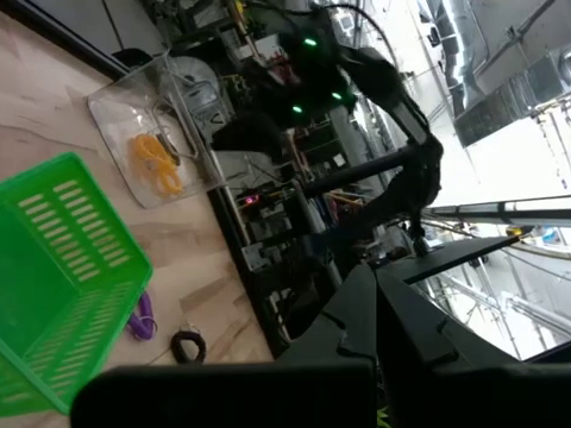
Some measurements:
The distance from the fingertips to the green bin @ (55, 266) is 31.8 centimetres.
